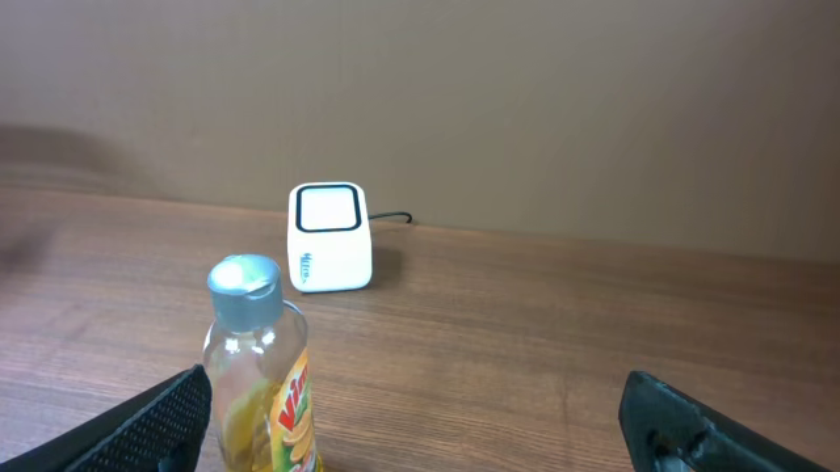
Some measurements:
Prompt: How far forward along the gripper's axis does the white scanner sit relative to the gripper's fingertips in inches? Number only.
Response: 13.1

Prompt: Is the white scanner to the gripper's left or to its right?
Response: left

